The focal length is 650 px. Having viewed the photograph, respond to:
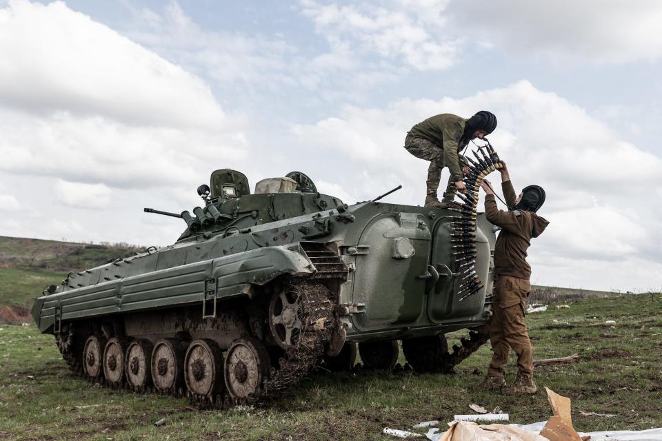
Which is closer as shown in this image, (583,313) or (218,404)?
(218,404)

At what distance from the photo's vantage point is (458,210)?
30.5 feet

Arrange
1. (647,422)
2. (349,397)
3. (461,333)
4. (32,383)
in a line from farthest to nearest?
1. (461,333)
2. (32,383)
3. (349,397)
4. (647,422)

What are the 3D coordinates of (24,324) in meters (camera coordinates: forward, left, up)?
(29.02, 13.78, -4.70)

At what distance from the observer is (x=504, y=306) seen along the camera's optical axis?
350 inches

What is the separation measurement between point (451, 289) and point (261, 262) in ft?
10.1

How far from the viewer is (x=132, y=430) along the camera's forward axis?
293 inches

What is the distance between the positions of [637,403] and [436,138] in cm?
466

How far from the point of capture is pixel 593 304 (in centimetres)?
2152

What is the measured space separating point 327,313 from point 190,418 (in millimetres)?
2269

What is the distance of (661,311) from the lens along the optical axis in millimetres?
17344

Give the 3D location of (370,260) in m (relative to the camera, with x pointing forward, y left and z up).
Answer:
(8.35, -0.51, -0.51)

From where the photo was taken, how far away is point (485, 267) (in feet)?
32.4

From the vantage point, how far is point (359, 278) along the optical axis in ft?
27.2

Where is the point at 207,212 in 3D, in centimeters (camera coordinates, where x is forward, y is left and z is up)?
(1183, 226, 15)

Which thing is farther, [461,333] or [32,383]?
[461,333]

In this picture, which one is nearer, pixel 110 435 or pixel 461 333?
pixel 110 435

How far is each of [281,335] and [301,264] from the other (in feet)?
3.89

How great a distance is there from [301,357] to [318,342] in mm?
273

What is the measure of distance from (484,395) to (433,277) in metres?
1.71

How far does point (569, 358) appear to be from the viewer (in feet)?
37.1

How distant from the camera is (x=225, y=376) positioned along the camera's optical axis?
29.5 ft

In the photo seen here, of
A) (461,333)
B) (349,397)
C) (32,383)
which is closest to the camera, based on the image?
(349,397)
